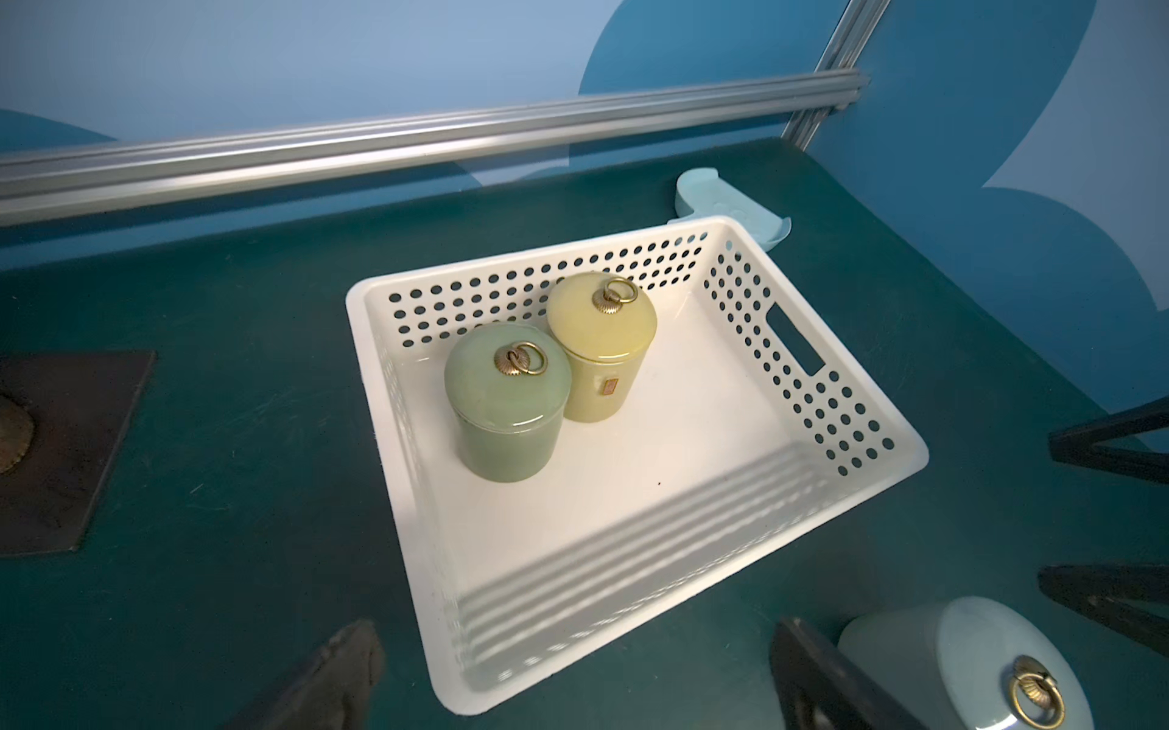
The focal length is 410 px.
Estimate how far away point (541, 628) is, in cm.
25.9
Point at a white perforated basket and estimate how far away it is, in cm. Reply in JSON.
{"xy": [663, 454], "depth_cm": 33.5}
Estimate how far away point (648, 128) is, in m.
0.48
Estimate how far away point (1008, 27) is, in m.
0.45
